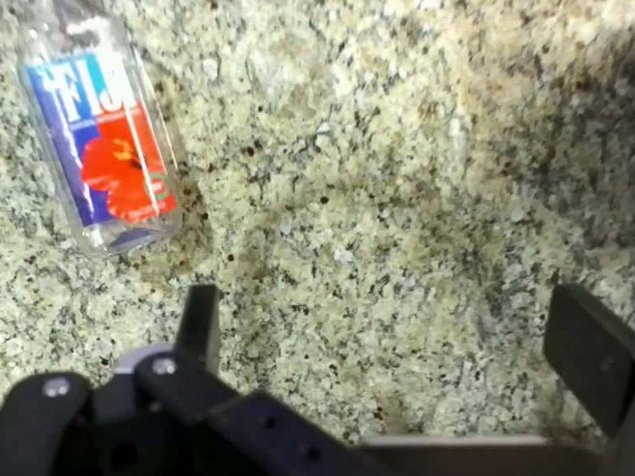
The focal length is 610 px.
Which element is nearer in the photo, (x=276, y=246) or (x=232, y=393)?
(x=232, y=393)

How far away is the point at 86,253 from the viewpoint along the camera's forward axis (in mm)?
400

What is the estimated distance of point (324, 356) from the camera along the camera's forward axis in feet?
1.404

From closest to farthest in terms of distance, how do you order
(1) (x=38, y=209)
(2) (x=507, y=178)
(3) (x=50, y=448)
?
(3) (x=50, y=448), (1) (x=38, y=209), (2) (x=507, y=178)

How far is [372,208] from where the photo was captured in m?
0.417

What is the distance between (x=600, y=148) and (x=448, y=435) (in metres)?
0.225

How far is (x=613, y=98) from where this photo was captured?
0.423 m

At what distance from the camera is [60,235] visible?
0.398 metres

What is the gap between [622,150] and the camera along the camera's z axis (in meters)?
0.429

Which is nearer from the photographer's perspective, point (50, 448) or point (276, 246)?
point (50, 448)

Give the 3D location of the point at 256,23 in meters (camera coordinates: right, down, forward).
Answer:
(-0.040, -0.138, 0.392)

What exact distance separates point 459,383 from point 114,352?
9.64 inches

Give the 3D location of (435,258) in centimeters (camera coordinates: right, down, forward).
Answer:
(8.0, 1.4, 42.6)

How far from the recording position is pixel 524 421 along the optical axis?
0.449 metres

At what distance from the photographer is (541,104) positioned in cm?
41.8

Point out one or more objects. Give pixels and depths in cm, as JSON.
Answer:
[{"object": "counter", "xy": [361, 199], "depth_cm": 41.5}]

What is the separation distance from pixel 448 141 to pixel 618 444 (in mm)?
341
